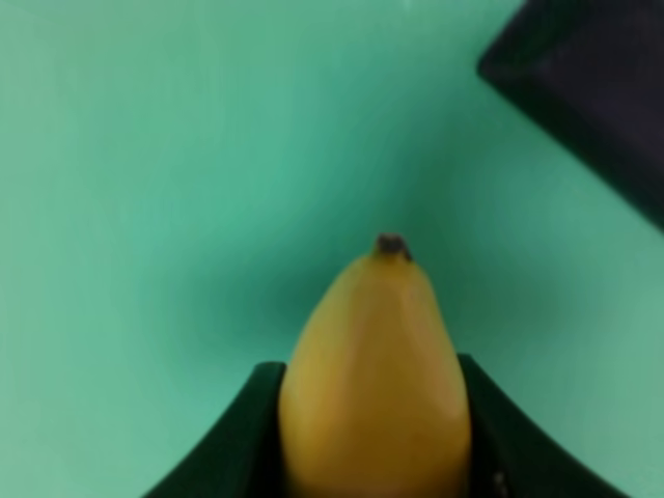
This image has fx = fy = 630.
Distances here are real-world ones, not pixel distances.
So how far is the spot at pixel column 161, row 388 from the spot at pixel column 247, row 238? Answer in a sentence.

The distance from the spot at pixel column 161, row 388 to the spot at pixel column 247, row 238 is 7.1 centimeters.

So how far is the spot at pixel column 591, row 291 from the spot at pixel column 112, row 187? Answer in a sentence.

The distance from the spot at pixel column 591, row 291 to the spot at pixel column 112, row 187 is 21.7 centimeters.

So how far is the spot at pixel column 530, row 393 from the spot at pixel column 21, row 447? Answer in a sentence.

The distance from the spot at pixel column 530, row 393 to the spot at pixel column 21, row 447 is 22.4 centimeters.

Please verify whether the lens is less than 20 centimeters from the spot at pixel column 591, row 291.

No

